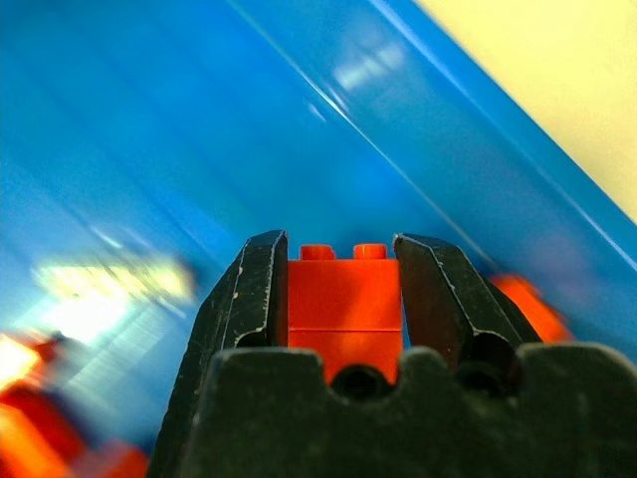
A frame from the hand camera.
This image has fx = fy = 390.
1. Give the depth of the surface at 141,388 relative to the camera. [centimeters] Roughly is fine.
That's 14 centimeters.
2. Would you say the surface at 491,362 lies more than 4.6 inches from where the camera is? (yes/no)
No.
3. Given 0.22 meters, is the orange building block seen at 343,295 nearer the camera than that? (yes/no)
Yes.
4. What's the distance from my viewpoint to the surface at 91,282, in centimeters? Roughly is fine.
Around 14 centimeters.
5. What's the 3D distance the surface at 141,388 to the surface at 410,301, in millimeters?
roughly 101 millimeters
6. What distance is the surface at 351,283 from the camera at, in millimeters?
The surface at 351,283 sits about 107 millimeters away.
